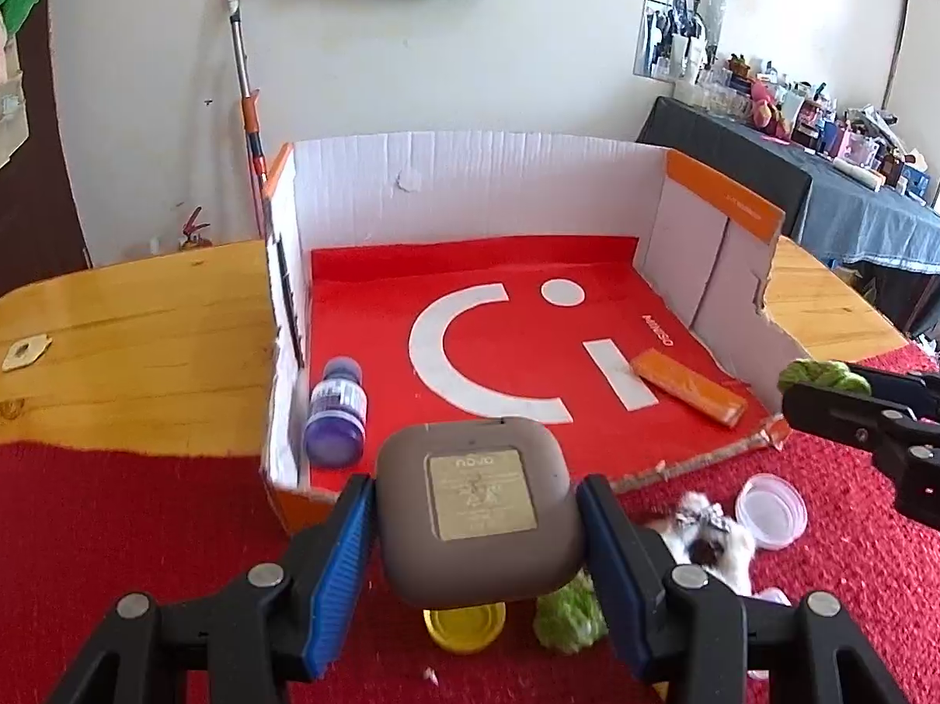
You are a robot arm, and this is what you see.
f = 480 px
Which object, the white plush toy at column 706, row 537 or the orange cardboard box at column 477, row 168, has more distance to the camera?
That's the orange cardboard box.

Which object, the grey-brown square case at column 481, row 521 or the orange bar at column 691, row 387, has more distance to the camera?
That's the orange bar.

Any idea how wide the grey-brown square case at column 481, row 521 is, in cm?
About 4.7 centimeters.

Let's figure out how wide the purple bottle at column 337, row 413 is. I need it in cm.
2.8 centimeters

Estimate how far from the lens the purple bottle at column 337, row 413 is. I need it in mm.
Its depth is about 207 millimeters.

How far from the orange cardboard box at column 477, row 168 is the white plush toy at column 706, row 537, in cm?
~27.5 centimeters

